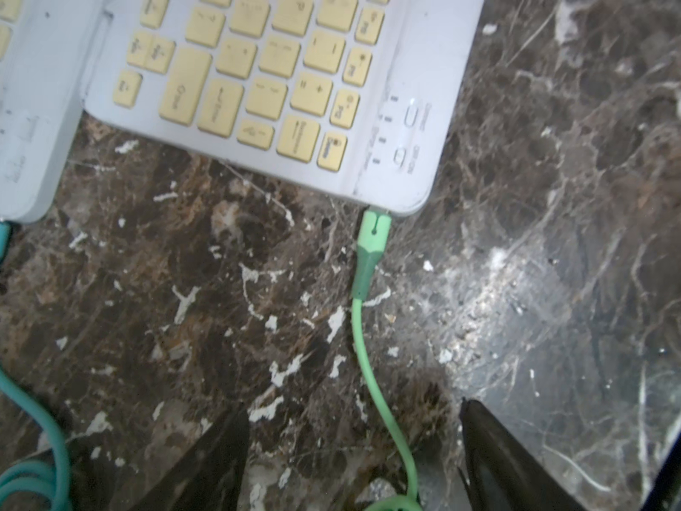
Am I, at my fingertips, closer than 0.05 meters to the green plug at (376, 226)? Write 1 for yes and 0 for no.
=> 0
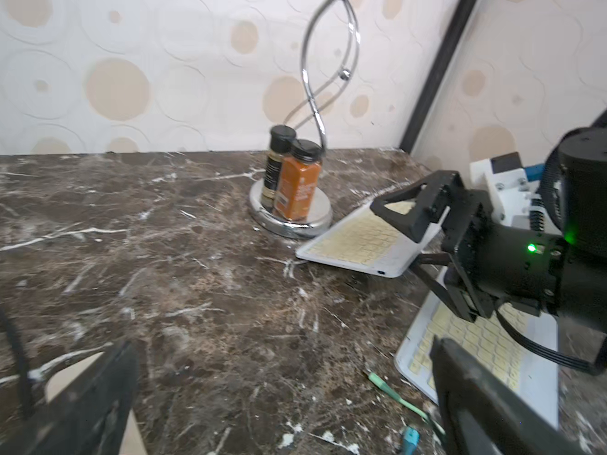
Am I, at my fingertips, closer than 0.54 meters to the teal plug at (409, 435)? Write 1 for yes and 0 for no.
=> 1
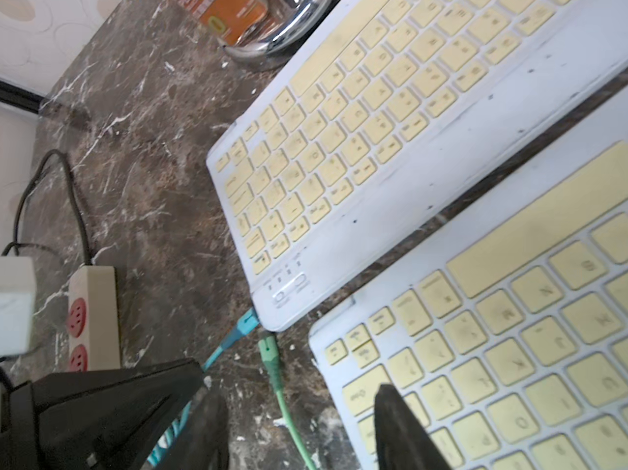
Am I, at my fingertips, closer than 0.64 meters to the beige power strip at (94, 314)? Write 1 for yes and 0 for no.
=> 1
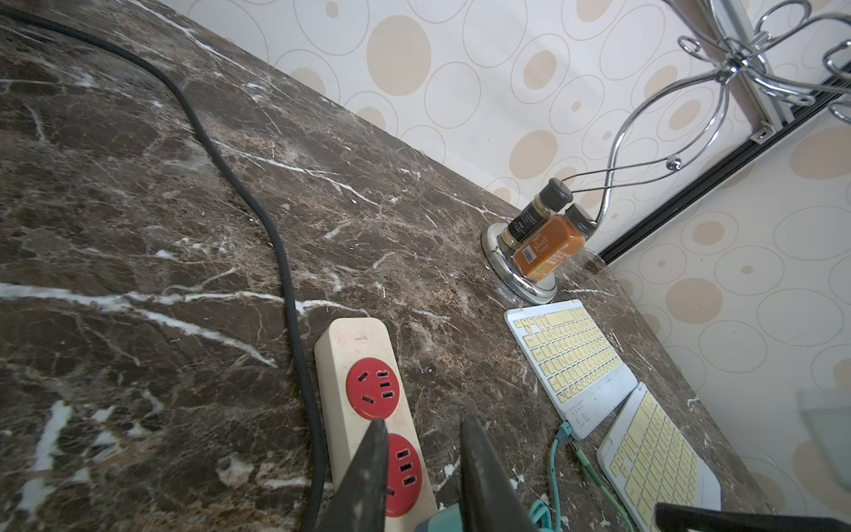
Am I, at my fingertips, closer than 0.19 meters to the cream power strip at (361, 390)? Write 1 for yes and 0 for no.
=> 1
